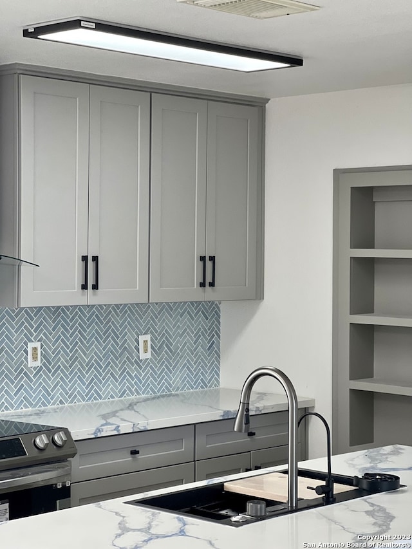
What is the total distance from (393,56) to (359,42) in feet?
1.03

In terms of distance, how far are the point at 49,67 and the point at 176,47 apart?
0.82 meters

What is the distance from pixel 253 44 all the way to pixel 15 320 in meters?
1.73

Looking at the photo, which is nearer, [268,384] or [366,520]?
[366,520]

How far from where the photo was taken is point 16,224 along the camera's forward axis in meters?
3.74

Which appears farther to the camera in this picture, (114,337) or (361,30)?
(114,337)

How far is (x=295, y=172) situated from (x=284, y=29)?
160 centimetres

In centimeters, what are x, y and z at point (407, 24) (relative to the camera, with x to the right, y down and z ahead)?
(70, -87, 300)

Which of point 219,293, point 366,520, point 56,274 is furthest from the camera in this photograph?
point 219,293

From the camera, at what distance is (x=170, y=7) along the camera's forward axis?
2.79 m

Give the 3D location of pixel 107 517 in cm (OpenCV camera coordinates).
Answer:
(-26, 63, 223)

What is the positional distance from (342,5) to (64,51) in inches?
49.2

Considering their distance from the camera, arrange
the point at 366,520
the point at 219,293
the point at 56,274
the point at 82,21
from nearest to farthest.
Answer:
the point at 366,520 → the point at 82,21 → the point at 56,274 → the point at 219,293

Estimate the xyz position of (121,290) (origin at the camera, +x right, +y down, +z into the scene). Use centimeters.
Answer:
(-40, 8, 410)

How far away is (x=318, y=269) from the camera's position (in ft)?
14.9

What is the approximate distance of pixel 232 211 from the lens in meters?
4.60

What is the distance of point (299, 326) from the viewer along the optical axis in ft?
15.2

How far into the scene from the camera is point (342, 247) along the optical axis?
448cm

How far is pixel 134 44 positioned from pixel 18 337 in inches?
64.2

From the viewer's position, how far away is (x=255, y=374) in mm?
2330

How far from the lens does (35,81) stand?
3768mm

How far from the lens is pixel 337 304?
14.8ft
